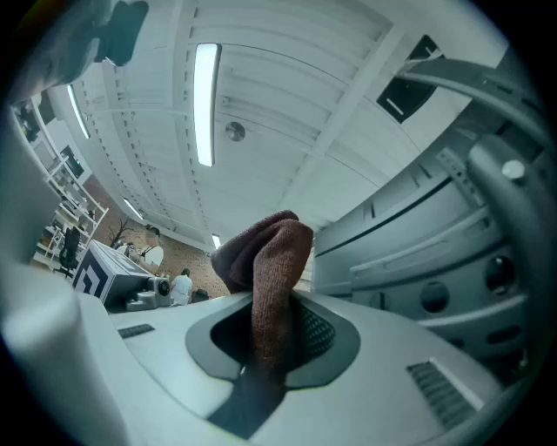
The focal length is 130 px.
Can you tell me whether point x=372, y=271 or point x=342, y=126 is closer to the camera?
Point x=372, y=271.
Does point x=229, y=107 lie farther from the camera than the cloth?
Yes.
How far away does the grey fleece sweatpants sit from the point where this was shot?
Can't see any grey fleece sweatpants.
